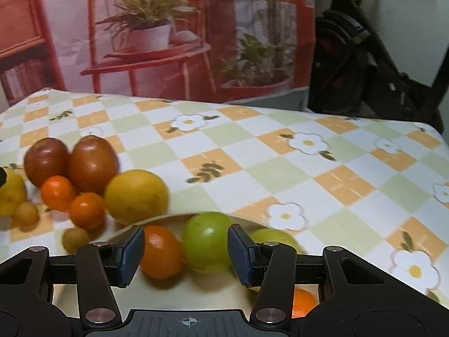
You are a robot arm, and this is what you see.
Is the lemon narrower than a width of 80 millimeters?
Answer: yep
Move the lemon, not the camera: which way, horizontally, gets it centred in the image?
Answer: right
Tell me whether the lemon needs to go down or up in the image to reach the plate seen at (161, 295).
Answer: down
